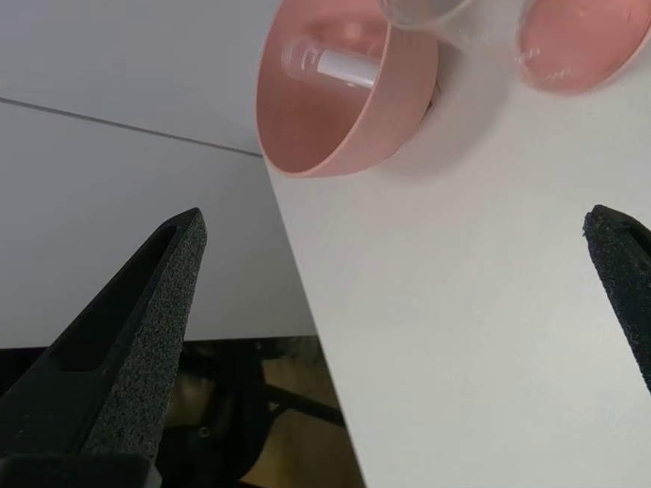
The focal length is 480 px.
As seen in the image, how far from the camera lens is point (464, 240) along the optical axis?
28.9 cm

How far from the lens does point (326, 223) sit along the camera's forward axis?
1.340ft

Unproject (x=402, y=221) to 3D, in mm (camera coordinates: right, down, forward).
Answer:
(54, -16, 335)

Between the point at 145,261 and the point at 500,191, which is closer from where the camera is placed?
the point at 145,261

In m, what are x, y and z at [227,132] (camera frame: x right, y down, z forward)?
(-0.100, -0.114, 0.500)

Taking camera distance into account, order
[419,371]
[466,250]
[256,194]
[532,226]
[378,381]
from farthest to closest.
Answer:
[256,194]
[378,381]
[419,371]
[466,250]
[532,226]

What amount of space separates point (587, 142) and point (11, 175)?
0.483 meters

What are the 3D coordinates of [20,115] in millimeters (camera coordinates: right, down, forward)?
(-256, -109, 421)

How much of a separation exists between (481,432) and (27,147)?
0.441 m

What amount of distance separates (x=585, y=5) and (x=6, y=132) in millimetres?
452

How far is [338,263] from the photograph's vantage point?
392 mm

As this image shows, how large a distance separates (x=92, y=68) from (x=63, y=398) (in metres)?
0.404

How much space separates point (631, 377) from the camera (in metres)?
0.204

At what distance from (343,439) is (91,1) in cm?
151.1

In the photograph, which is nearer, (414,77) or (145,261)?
(145,261)

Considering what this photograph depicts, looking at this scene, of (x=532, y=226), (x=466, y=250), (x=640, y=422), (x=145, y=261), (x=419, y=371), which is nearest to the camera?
(x=145, y=261)

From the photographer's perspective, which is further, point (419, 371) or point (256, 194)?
point (256, 194)

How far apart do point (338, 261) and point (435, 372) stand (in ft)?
0.423

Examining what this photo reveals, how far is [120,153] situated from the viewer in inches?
18.94

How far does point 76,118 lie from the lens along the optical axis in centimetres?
43.7

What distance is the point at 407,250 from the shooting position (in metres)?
0.329

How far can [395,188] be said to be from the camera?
344 mm

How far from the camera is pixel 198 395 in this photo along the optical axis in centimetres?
104.4
